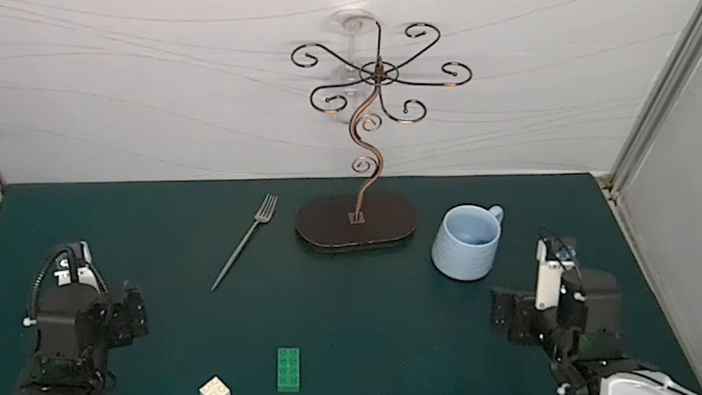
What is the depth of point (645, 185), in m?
1.22
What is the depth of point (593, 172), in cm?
128.3
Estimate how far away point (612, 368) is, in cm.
68.7
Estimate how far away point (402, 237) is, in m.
1.11
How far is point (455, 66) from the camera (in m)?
0.93
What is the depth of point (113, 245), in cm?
112.3
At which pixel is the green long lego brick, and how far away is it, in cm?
(287, 358), 99.2 cm
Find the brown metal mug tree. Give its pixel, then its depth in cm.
(342, 221), 116.8 cm
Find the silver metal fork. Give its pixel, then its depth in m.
(267, 209), 1.193 m
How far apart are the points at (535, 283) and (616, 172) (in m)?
0.54
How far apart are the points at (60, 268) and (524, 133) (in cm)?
84.7
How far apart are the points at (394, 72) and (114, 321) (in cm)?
51.8
